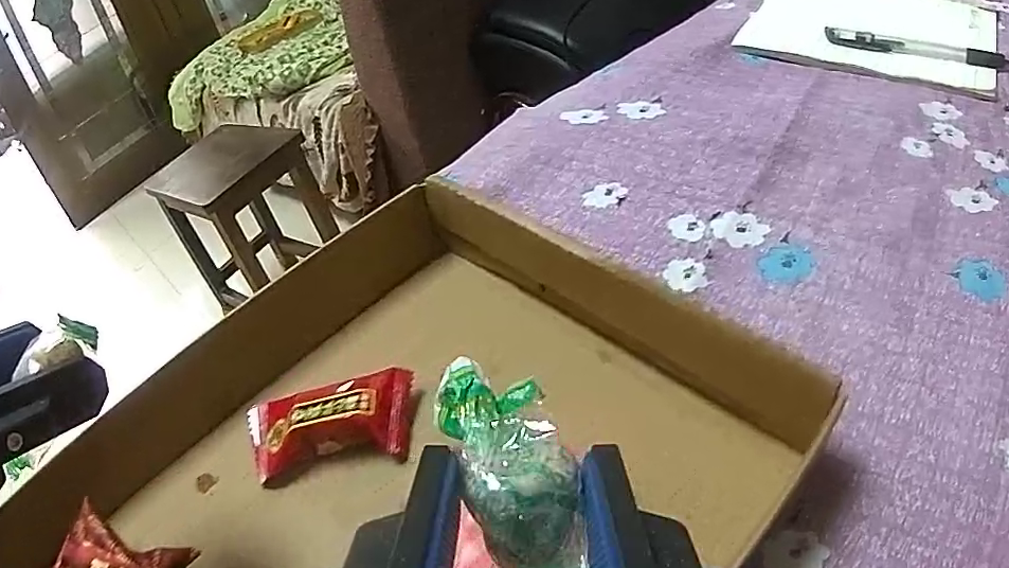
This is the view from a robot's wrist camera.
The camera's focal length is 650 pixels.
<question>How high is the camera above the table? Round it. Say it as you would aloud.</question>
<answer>Nineteen centimetres.</answer>
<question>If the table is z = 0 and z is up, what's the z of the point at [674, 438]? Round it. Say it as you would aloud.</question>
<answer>Zero centimetres.</answer>
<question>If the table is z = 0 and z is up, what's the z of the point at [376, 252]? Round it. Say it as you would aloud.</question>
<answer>Two centimetres.</answer>
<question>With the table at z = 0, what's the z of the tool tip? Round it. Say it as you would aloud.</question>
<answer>Seven centimetres.</answer>
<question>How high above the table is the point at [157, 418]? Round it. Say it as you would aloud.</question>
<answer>Two centimetres.</answer>
